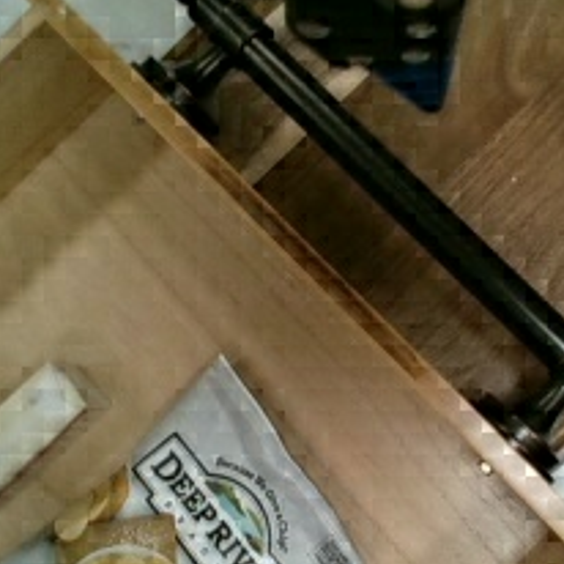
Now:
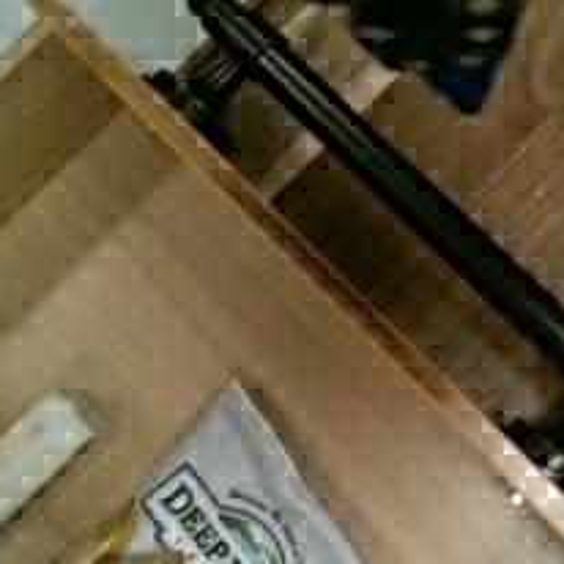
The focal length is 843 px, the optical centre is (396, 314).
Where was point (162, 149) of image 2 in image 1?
[150, 132]
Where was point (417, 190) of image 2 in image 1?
[396, 176]
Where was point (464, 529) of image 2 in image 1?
[437, 497]
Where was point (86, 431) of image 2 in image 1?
[79, 401]
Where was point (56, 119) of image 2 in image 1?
[50, 102]
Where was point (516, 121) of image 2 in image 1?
[492, 110]
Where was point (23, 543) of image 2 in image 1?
[20, 506]
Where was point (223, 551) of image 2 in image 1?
[210, 515]
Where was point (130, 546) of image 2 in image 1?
[122, 509]
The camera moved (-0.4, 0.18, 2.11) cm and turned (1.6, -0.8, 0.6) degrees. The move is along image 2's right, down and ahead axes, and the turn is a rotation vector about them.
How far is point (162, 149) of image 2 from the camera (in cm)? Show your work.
Match in image 1: (150, 132)
Lens distortion: small
Without the rotation = (150, 132) rotated by (-1.6, 0.8, -0.6) degrees = (162, 160)
Shift in y = 160 − 149 = 11 px
Pixels from centre = 160 − 314 = -154 px
Depth = (focal length × move down − pixels from centre × move ahead) / shift = (843 × 0.18 − (-154) × 2.11) / 11 = (151.74 − (-324.94)) / 11 = 476.68 / 11 = 43.3 cm
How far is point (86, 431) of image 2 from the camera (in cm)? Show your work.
Match in image 1: (79, 401)
Lens distortion: small
Without the rotation = (79, 401) rotated by (-1.6, 0.8, -0.6) degrees = (92, 428)
Shift in x = 92 − 86 = 6 px, too small to triangulate
Estimated depth ≈ 39.5 cm
